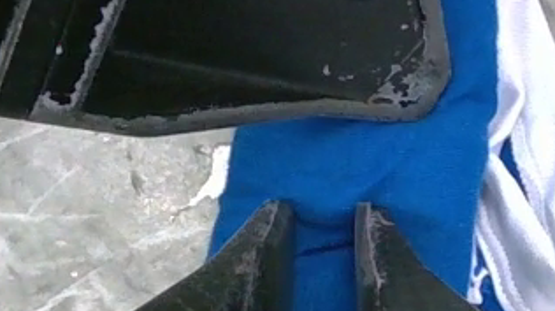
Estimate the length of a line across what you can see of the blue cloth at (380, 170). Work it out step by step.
Actual size ~ 5.2 cm
Endpoints: (231, 146), (479, 187)
Apparent size = sqrt((479 - 231)**2 + (187 - 146)**2) = 251 px
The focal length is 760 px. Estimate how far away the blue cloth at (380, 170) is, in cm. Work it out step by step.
Distance = focal length * actual size / apparent size = 760 * 5.2 / 251 = 15.7 cm
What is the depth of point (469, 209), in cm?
14.8
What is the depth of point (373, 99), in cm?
13.8
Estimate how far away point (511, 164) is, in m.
0.168
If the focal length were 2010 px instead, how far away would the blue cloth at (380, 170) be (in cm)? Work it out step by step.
Distance = focal length * actual size / apparent size = 2010 * 5.2 / 251 = 41.6 cm
